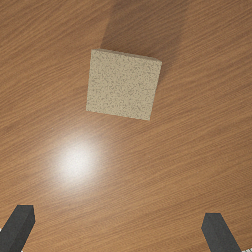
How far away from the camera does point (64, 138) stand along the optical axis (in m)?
0.468

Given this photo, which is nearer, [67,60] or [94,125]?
[67,60]

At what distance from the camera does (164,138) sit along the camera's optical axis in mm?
465

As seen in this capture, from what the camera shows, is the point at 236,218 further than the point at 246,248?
No

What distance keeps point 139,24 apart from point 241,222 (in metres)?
0.560

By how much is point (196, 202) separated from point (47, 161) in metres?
0.389

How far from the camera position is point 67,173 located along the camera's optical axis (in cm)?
50.2

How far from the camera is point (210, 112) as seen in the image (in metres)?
0.441

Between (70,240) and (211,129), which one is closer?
(211,129)

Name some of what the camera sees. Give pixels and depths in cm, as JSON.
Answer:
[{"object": "box", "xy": [122, 83], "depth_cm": 32.6}]

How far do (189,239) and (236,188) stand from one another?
0.202 m

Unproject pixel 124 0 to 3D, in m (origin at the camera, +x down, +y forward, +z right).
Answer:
(-0.222, 0.367, -0.003)

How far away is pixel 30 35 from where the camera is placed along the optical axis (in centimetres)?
38.9

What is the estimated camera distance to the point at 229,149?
47.3cm

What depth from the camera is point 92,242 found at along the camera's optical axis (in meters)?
0.588

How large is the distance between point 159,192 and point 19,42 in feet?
1.484

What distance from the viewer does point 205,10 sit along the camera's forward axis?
37.1 cm

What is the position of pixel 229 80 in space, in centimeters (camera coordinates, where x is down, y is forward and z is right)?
(-9.3, 41.5, 20.9)
